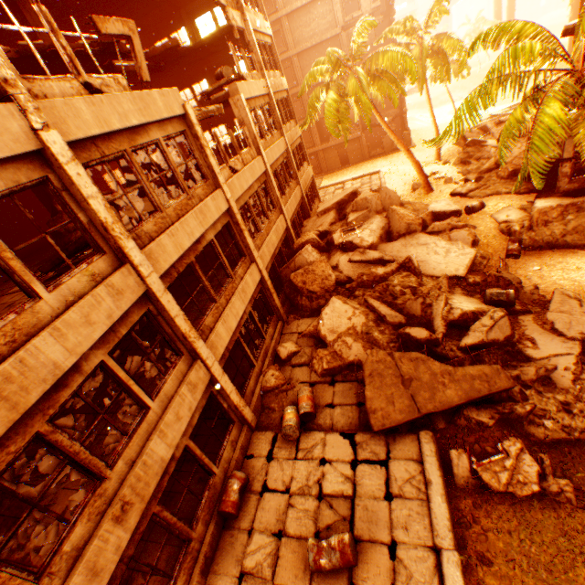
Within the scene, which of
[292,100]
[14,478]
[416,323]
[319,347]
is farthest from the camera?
[292,100]

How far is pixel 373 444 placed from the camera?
309 inches

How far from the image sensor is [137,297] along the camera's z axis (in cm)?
622

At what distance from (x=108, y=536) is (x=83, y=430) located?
3028 millimetres

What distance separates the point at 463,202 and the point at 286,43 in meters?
25.9

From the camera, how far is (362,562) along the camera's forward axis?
605cm

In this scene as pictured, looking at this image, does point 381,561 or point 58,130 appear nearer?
point 58,130

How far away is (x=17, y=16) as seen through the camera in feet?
43.6

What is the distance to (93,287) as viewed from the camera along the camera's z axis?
550 cm

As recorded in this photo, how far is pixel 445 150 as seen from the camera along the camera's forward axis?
26.7 m

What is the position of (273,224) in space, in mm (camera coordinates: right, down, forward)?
(-925, -3361, 14438)

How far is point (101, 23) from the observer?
9.35 meters

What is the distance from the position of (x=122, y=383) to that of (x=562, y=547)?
890 centimetres

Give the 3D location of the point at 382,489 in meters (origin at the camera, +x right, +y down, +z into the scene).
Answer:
(2.15, 4.71, 6.99)

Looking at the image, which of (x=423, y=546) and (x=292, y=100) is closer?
(x=423, y=546)

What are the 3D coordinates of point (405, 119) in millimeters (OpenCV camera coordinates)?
(13074, -20060, 33875)

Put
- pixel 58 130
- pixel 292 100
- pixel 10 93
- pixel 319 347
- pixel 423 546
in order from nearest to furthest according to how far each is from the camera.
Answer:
pixel 10 93 → pixel 58 130 → pixel 423 546 → pixel 319 347 → pixel 292 100

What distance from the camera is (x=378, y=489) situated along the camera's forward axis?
23.0 feet

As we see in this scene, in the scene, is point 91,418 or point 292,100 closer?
point 91,418

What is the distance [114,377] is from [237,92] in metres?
12.6

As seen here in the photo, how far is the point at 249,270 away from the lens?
11.2 metres

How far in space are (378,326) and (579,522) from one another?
20.8 feet

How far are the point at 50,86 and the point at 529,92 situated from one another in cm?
1231
